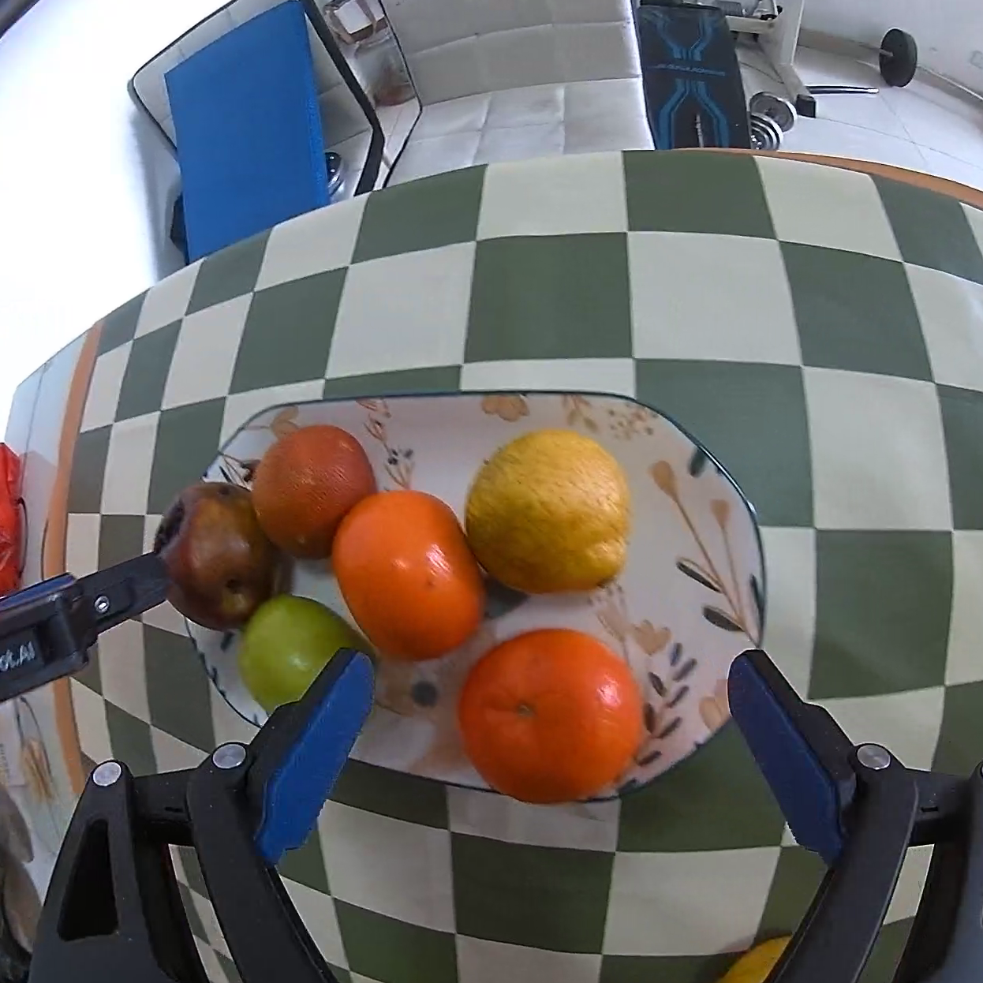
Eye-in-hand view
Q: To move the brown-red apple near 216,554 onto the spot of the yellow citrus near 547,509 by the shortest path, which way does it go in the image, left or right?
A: Right
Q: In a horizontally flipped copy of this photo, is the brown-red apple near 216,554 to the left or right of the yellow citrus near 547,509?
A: Right
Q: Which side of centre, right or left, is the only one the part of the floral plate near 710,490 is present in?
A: Right
